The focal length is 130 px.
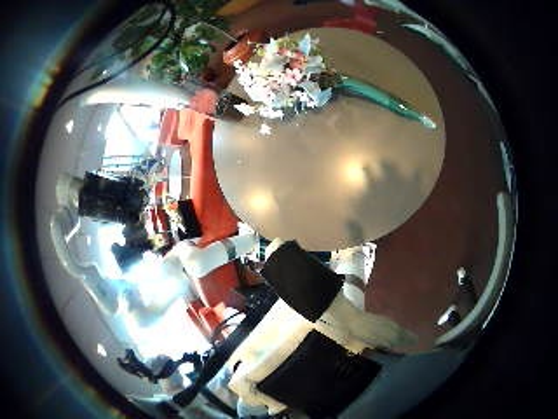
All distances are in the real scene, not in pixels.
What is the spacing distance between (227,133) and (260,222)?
0.431 m

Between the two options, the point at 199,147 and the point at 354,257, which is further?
the point at 199,147

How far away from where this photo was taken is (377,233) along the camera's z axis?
0.263 metres

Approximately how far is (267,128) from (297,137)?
0.397ft

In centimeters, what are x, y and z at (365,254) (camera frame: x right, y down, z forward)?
(27.1, 14.3, 33.0)

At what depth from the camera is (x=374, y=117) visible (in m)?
0.231

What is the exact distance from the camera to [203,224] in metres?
1.092

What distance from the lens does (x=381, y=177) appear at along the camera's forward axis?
9.78 inches

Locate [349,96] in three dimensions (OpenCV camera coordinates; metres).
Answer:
(0.200, -0.290, 0.252)

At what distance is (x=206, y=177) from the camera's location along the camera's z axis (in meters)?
1.003

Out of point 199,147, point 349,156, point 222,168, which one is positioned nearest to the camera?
point 349,156

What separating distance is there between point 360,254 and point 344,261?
0.173ft

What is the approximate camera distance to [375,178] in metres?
0.256

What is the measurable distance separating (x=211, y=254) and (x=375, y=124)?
2.045 ft

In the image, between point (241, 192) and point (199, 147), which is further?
point (199, 147)

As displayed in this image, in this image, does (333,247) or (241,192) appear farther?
(241,192)

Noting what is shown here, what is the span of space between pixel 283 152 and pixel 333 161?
0.157 meters

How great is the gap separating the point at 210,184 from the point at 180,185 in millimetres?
1140

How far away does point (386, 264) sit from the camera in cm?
79.2

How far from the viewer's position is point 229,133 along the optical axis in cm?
53.0

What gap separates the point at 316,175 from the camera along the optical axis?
0.341m

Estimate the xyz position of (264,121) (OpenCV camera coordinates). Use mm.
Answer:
(-37, -300, 416)

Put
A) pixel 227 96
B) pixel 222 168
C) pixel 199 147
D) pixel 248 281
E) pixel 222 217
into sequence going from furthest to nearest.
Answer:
pixel 248 281, pixel 222 217, pixel 199 147, pixel 222 168, pixel 227 96
